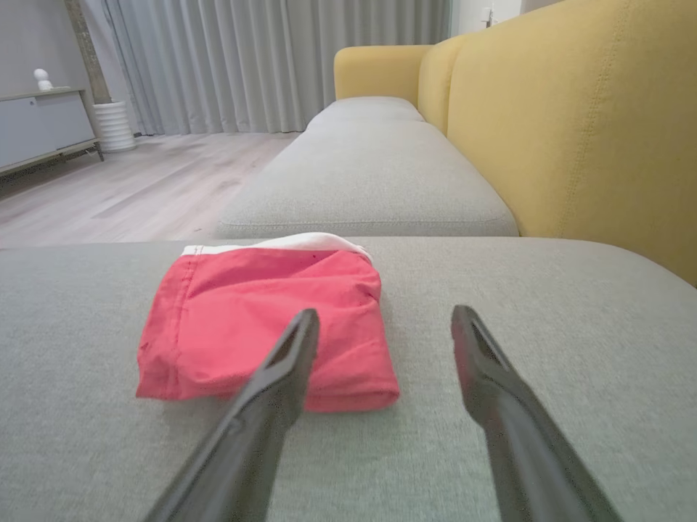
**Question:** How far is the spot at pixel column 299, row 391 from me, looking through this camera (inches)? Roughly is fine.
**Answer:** 3

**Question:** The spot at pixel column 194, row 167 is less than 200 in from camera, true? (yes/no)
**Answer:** Yes

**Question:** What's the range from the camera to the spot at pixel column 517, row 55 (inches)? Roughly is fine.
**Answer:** 29

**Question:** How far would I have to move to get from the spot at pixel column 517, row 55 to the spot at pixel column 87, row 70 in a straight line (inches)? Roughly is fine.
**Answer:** 136

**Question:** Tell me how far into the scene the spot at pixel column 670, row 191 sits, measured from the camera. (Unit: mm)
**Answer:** 496

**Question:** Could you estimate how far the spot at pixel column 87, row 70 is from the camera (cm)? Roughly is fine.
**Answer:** 301

